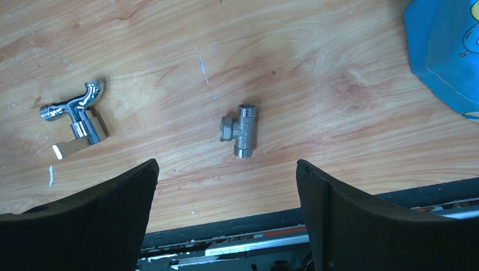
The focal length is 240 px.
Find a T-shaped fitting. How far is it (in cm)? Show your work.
Position in the image: (242, 130)
Edge pixels: (236, 156), (239, 105)
Span in the image = √((239 − 236)² + (156 − 105)²) = 51 px
Real span ≈ 5.2 cm
Depth = focal length × real span / span in the image = 240 × 5.2 / 51 = 24.5 cm
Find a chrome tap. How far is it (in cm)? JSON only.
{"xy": [76, 121], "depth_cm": 26.4}
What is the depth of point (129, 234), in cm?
10.8
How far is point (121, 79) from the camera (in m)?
0.264
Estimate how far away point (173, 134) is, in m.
0.273
